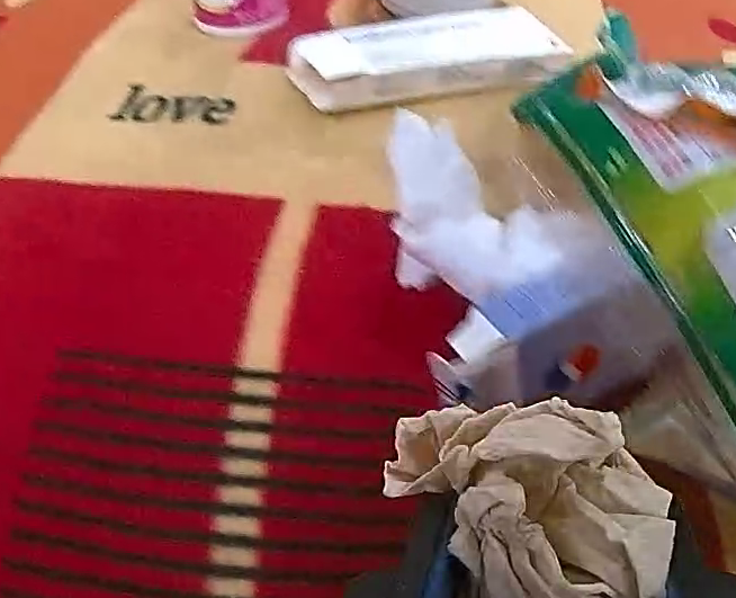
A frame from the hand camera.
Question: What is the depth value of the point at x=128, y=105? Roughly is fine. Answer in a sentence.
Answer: The point at x=128, y=105 lies at roughly 28 cm from the camera.

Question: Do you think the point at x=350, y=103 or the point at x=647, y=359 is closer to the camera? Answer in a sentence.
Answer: In the comparison between the point at x=350, y=103 and the point at x=647, y=359, the closer to the camera is the point at x=647, y=359.

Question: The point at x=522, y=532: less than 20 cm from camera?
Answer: Yep.

